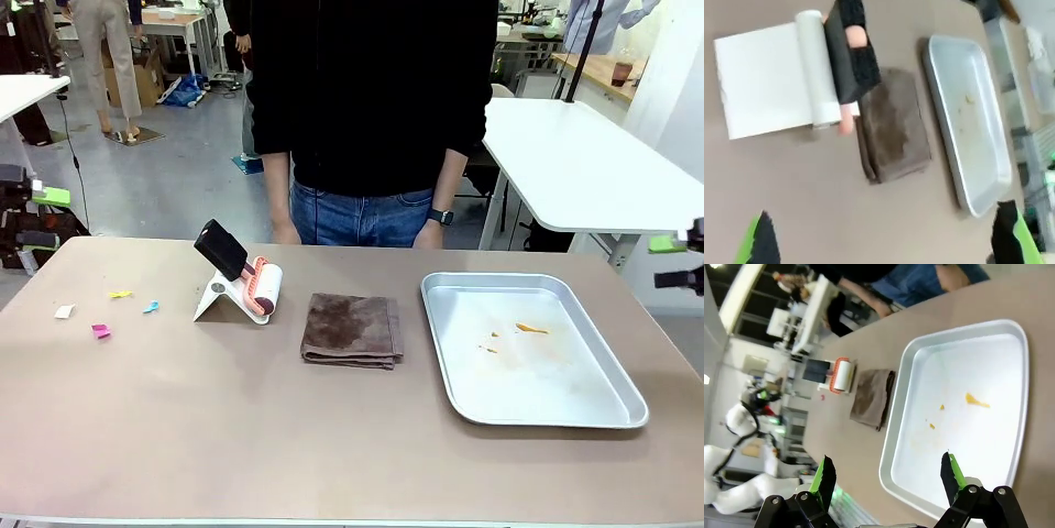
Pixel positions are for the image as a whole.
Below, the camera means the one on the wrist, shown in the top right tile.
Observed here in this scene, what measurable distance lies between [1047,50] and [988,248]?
313.9cm

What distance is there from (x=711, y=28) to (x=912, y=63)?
400mm

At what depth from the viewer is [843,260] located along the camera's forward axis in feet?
1.539

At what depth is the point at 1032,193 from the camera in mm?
1992

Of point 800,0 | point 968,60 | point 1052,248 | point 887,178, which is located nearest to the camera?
point 800,0

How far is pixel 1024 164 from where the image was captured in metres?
1.982

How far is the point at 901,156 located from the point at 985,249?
0.359 metres

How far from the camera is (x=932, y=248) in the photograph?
0.635 meters

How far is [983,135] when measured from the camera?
2.977 ft

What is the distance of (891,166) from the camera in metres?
0.561

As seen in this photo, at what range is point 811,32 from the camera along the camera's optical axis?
35.9cm

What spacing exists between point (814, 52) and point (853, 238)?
24.6 cm

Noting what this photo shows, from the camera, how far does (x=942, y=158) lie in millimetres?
716

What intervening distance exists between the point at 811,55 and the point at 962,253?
1.697 ft

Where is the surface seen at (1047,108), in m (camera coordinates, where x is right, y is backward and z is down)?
(0.955, -2.140, -0.114)

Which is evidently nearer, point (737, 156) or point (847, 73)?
point (847, 73)

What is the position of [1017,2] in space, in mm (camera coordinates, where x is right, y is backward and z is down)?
(1346, -3583, -1216)

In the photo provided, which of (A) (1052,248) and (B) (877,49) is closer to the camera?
(B) (877,49)

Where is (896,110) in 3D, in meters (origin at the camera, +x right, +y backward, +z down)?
(0.026, -0.602, -0.031)

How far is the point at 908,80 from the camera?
64.7cm

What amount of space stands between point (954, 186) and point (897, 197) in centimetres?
18.9

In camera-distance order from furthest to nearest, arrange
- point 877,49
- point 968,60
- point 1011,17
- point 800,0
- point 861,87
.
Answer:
point 1011,17 > point 968,60 > point 877,49 > point 800,0 > point 861,87
